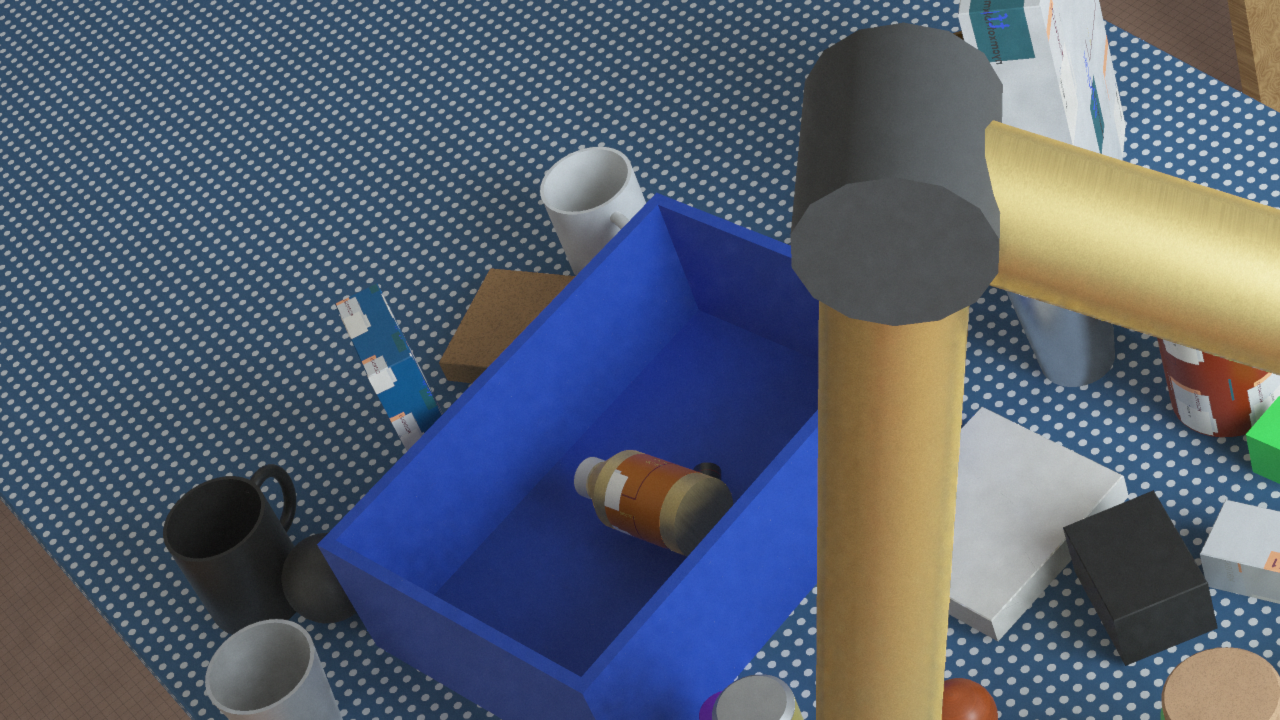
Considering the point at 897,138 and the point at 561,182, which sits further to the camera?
the point at 561,182

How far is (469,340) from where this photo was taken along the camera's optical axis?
2.125 meters

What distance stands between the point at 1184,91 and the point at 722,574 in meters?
0.607

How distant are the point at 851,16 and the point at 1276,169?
1.399 ft

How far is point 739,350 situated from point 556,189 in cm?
21.4

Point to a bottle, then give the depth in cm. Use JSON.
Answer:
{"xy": [653, 499], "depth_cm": 188.1}

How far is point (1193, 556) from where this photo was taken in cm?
181.3

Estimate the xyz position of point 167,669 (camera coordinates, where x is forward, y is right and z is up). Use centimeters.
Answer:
(201.0, -35.3, -23.1)

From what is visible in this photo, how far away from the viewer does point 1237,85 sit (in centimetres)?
343.0

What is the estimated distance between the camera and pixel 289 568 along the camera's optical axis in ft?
6.432

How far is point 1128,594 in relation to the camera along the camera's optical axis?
5.723 ft

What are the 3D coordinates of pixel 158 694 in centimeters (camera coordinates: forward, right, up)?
(324.9, -58.1, -40.4)

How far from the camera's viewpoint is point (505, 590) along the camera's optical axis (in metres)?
1.964

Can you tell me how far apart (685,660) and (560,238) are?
0.462 metres

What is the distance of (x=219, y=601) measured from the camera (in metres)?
1.981

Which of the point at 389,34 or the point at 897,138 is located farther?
the point at 389,34

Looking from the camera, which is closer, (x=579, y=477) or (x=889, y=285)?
(x=889, y=285)

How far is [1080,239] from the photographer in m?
1.098
